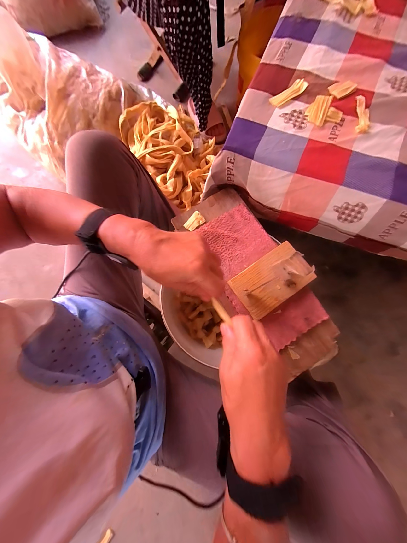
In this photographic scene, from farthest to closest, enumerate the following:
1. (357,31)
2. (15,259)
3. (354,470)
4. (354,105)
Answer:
(15,259) > (357,31) > (354,105) > (354,470)

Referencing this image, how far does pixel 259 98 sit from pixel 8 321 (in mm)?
510

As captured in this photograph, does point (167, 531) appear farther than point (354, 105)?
Yes

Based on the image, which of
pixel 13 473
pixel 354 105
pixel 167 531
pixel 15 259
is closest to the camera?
pixel 13 473

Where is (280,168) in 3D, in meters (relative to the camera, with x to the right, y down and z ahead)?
(0.137, -0.183, 0.326)

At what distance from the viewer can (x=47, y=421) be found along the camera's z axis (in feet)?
0.540

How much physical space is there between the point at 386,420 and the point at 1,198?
1102mm

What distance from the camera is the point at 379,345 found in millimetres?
636

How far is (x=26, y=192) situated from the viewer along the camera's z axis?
24.3 centimetres

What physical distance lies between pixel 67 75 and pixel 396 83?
2.965ft

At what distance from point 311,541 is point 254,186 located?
489 millimetres

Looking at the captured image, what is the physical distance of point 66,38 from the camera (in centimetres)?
93.7

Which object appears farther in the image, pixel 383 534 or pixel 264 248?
pixel 264 248

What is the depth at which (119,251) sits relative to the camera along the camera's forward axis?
0.230 m

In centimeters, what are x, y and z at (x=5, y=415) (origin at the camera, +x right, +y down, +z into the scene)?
(-16.2, 11.8, 15.0)

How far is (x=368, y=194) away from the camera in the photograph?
0.307 m

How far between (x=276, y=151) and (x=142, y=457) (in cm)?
54.3

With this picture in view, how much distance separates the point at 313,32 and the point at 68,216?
0.604 metres

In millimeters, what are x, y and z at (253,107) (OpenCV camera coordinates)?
(95, -309, 346)

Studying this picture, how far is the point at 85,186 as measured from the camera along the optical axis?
34.5 centimetres

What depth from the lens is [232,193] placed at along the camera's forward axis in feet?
1.358

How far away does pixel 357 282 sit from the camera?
669 millimetres

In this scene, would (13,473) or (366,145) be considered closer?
(13,473)
